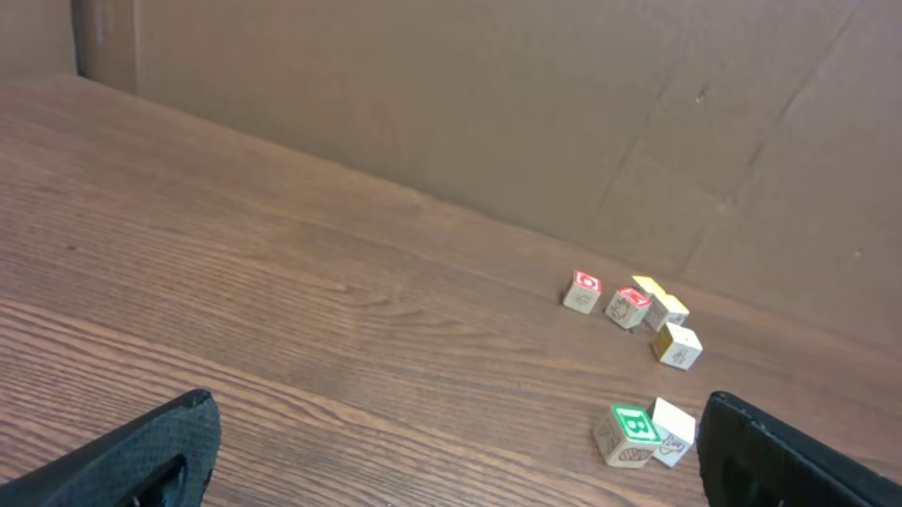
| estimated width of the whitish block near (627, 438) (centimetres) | 4.1 |
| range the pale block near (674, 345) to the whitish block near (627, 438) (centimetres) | 16.8 |
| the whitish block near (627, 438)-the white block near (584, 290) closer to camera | whitish block |
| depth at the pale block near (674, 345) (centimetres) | 43.9 |
